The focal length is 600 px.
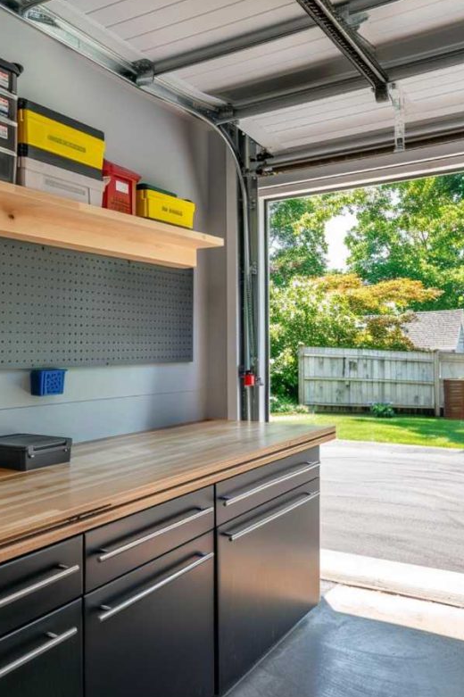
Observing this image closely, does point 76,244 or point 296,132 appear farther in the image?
point 296,132

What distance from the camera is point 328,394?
10.6 ft

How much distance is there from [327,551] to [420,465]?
29.0 inches

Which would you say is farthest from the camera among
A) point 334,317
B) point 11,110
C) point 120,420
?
point 334,317

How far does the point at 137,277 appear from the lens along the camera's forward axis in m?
2.70

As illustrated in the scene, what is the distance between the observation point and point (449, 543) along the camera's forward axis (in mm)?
3160

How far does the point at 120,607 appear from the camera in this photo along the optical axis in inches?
60.1

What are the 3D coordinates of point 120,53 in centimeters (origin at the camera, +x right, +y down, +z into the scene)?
(-44, -115, 236)

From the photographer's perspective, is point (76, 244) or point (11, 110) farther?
point (76, 244)

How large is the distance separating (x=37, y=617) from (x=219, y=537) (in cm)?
80

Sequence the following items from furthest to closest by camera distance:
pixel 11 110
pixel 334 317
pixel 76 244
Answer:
pixel 334 317 > pixel 76 244 > pixel 11 110

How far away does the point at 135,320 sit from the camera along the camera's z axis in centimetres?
269

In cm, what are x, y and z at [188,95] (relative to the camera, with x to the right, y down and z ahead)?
(-20, -114, 275)

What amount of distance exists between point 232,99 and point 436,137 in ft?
3.22

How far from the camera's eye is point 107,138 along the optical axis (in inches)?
102

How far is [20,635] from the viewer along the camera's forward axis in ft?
4.08

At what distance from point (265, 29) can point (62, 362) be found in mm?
1441

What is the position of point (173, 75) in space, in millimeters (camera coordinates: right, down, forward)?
(-248, -1148, 2551)

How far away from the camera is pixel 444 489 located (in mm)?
3174

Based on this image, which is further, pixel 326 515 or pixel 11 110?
pixel 326 515

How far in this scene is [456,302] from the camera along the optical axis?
2.90 metres

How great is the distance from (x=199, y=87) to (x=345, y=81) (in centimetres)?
63

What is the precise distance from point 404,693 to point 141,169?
7.98 ft
